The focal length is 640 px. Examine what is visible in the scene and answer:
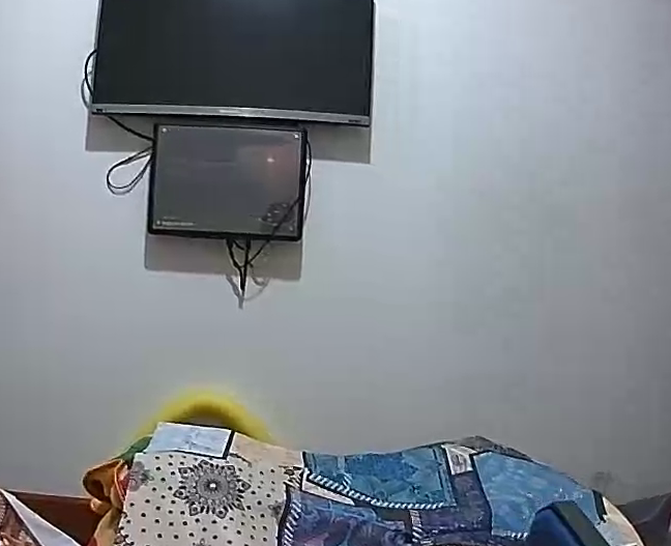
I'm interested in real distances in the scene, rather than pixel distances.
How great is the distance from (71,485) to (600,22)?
7.083 feet

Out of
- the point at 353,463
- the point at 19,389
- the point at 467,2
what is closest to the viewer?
the point at 353,463

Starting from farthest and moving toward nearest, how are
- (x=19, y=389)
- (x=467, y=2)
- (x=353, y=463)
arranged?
(x=467, y=2)
(x=19, y=389)
(x=353, y=463)

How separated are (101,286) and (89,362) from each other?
0.698 feet

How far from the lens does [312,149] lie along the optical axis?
1.702 m

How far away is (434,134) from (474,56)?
27.7 cm

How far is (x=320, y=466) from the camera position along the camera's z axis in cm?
106.1

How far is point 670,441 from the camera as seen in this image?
6.358 ft

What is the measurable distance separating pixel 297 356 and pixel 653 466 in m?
1.304

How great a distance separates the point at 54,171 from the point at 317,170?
28.25 inches

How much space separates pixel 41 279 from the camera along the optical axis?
1.608m

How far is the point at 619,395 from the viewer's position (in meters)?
1.889

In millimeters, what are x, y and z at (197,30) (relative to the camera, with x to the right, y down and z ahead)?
(-350, -648, 1575)

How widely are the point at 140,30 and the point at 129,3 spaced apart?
0.088 metres

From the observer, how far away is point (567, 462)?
73.84 inches

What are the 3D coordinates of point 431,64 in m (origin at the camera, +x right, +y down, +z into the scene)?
(0.281, -0.594, 1.743)

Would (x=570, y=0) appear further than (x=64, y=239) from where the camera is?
Yes

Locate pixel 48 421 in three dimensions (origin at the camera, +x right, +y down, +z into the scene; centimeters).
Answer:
(-80.4, 41.0, 162.5)

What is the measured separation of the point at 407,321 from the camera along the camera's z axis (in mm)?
1766

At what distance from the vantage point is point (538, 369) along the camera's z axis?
1838 mm

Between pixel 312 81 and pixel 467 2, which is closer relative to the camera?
pixel 312 81

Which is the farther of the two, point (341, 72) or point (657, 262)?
point (657, 262)

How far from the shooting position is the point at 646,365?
189.9cm
